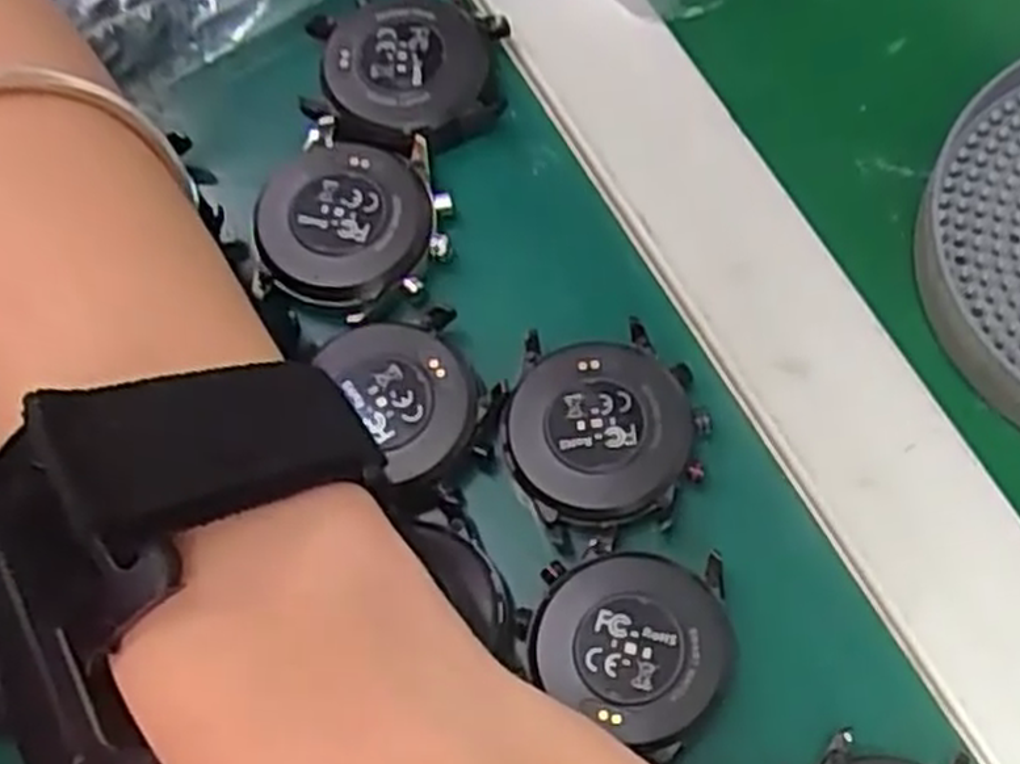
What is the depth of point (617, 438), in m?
0.23
